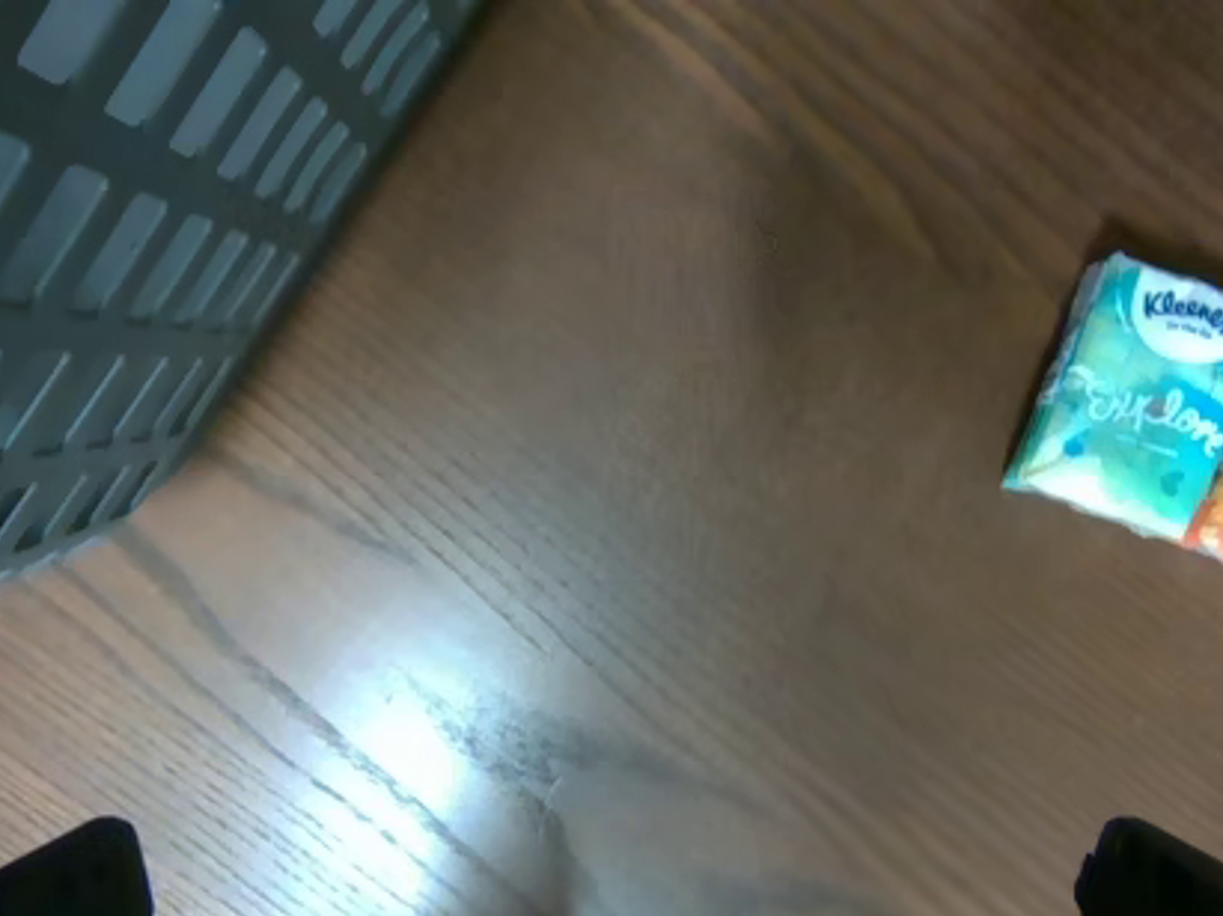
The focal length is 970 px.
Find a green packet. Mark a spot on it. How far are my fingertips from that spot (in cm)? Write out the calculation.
Where the fingertips would meet: at (595, 879), depth ≈ 9.5 cm
Green packet: at (1129, 435), depth ≈ 28.4 cm
Forward = object depth − fingertip depth = 28.4 − 9.5 = 18.9 cm
Right of the fingertips ≈ 15.6 cm
Down from the fingertips ≈ -6.4 cm
Total distance = √(forward² + right² + down²) = √(18.9² + 15.6² + (-6.4)²) = 25.3 cm
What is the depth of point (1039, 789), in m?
0.33
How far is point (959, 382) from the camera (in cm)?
31.5
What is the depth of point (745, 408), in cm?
32.0
